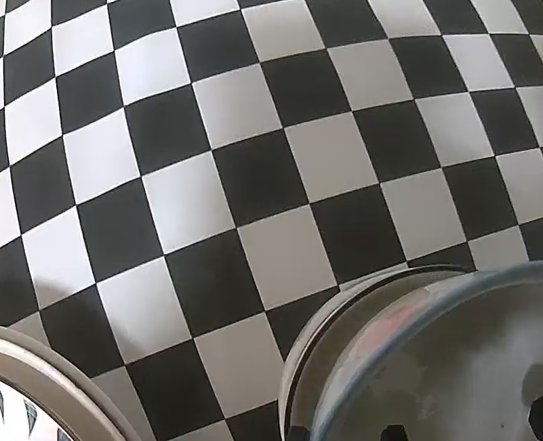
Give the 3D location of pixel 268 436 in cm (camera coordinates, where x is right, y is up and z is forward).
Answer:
(-0.4, -10.7, 19.0)

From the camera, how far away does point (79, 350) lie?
193 mm

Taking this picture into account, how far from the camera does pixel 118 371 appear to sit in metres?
0.19

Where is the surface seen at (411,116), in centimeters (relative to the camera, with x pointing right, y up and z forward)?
(7.6, 6.2, 22.4)

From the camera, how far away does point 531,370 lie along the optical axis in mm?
123

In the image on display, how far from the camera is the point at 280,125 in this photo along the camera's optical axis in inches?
8.60

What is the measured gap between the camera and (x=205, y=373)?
0.638ft

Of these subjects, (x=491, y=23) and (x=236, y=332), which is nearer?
(x=236, y=332)

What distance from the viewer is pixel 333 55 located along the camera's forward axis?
0.23 m

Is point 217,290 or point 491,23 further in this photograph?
point 491,23

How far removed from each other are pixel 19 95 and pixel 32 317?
0.434 ft

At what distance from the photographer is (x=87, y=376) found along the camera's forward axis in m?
0.19

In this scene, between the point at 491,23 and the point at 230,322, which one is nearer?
the point at 230,322

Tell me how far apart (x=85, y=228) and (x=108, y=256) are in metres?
0.02

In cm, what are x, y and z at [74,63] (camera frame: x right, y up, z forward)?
(-12.0, 10.1, 22.1)

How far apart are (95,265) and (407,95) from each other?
192 millimetres

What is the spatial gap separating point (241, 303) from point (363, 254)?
66mm

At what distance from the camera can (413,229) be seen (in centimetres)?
21.2

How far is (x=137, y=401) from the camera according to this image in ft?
0.62

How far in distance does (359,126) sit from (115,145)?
13.0cm

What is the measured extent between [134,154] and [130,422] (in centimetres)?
13.7
